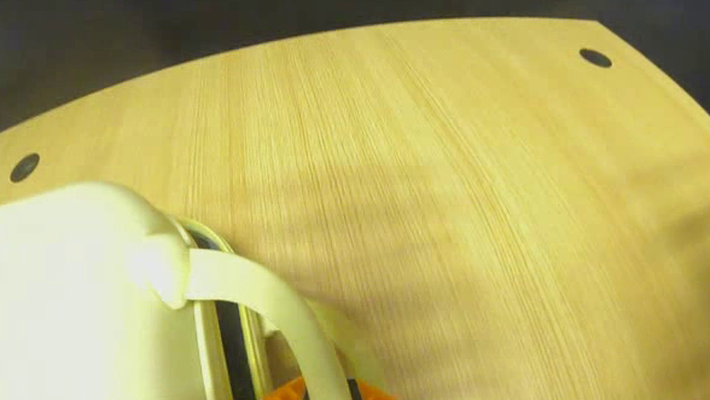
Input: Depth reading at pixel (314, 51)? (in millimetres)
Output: 493mm or so.
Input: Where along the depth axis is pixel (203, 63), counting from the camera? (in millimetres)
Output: It's roughly 505mm from the lens.
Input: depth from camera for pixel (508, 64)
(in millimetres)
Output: Pixel (508, 64) sits about 460mm away.
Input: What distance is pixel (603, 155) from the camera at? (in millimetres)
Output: I'd say 359mm.
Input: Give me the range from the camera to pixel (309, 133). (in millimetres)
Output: Roughly 395mm.
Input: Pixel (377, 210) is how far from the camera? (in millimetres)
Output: Its depth is about 331mm.
